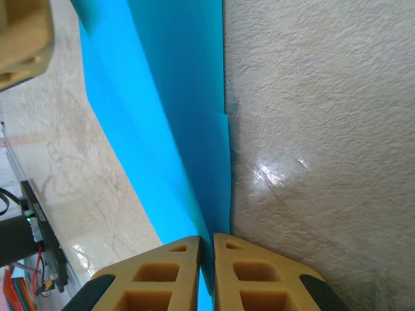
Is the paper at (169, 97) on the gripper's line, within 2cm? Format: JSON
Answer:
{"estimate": false}
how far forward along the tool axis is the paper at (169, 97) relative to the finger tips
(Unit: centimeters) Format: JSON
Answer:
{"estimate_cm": 1.6}
